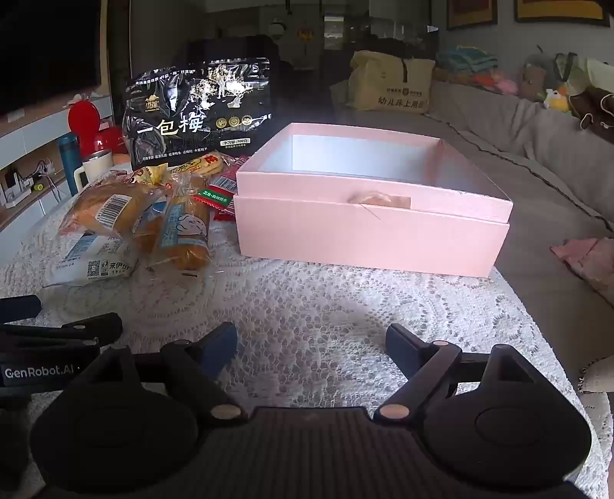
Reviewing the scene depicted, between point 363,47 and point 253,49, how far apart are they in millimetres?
746

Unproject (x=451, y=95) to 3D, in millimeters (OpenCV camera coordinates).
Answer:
(855, -1002, 1375)

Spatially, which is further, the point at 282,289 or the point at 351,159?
the point at 351,159

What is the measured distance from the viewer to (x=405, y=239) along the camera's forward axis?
0.19m

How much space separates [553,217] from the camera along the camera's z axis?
44.5 cm

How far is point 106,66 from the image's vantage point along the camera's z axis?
1.66 metres

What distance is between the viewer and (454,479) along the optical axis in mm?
33

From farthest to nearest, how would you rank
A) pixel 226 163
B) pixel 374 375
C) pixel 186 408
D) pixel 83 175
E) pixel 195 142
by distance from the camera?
pixel 83 175 → pixel 195 142 → pixel 226 163 → pixel 374 375 → pixel 186 408

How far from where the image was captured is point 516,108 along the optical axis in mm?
876

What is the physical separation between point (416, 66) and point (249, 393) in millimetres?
1900

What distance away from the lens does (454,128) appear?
124.4cm

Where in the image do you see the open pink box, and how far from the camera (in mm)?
[368, 230], 191 mm

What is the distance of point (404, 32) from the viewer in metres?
2.07

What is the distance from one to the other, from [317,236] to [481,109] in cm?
149.7

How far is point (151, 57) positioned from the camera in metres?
2.22

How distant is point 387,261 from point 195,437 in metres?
0.18

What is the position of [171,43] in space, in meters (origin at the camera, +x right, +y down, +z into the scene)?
(-1.683, -2.640, 2.413)

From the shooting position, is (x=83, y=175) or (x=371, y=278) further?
(x=83, y=175)
